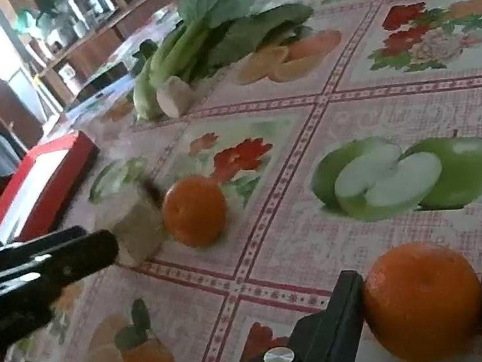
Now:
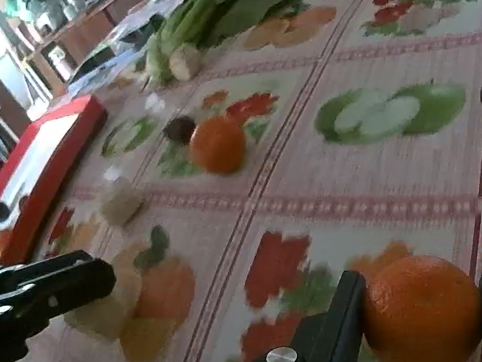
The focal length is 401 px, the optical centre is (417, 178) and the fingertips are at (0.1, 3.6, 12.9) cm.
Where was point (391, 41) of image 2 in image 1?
[404, 76]
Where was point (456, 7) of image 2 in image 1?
[481, 33]
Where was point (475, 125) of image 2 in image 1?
out of view
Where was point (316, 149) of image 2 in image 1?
[313, 220]
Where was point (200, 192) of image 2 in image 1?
[181, 264]
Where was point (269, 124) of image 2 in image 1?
[260, 181]
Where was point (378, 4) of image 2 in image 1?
[388, 28]
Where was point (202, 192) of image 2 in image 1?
[183, 265]
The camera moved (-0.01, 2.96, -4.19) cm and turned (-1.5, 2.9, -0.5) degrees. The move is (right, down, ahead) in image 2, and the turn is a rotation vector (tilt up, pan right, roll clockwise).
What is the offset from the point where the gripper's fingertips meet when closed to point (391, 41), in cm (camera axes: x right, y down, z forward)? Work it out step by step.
Same point in image 1: (404, 76)
Lens distortion: too large to triangulate
Estimated depth ≈ 26.2 cm
Right of the camera ≈ -1.8 cm
Down from the camera ≈ -9.3 cm
From the fingertips = (right, down, depth) - fingertips = (-1.8, -9.3, 26.2) - (0.1, 3.6, 12.9) = (-1.9, -12.9, 13.3) cm
If I closed now, would that point be between the fingertips? no
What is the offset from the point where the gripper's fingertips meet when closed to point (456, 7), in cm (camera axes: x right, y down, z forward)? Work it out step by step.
Same point in image 1: (481, 33)
Lens distortion: too large to triangulate
Estimated depth ≈ 27.0 cm
Right of the camera ≈ 2.8 cm
Down from the camera ≈ -12.3 cm
From the fingertips = (right, down, depth) - fingertips = (2.8, -12.3, 27.0) - (0.1, 3.6, 12.9) = (2.7, -15.9, 14.1) cm
If I closed now, would that point be between the fingertips? no
